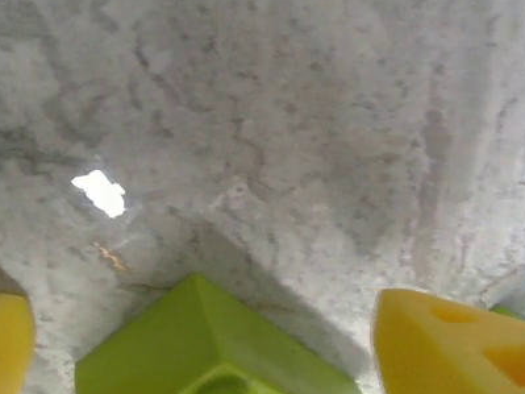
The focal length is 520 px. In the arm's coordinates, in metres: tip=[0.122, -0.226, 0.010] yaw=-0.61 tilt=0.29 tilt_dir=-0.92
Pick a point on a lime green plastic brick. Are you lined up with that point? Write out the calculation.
Lime green plastic brick: pixel (198, 366)
Spot straight below the gripper: (197, 318)
Error right in the image ≈ -0.003 m
Error up in the image ≈ 0.004 m
Image right, in the arm's axes = (cos(yaw), sin(yaw)) = (cos(-0.61), sin(-0.61)) = (0.820, -0.573)
Image up, in the arm's axes = (-sin(yaw), cos(yaw)) = (0.573, 0.820)
Move = error right × image right + error up × image up = -0.003 × (0.820, -0.573) + 0.004 × (0.573, 0.820) = (0.000, 0.005) m
New position = tip + move = (0.122, -0.226) + (0.000, 0.005) = (0.122, -0.221) m
Distance to move = √(0.000² + 0.005²) = 0.005 m
Lined up (within 0.02 m)? 0.005 < 0.02, so yes
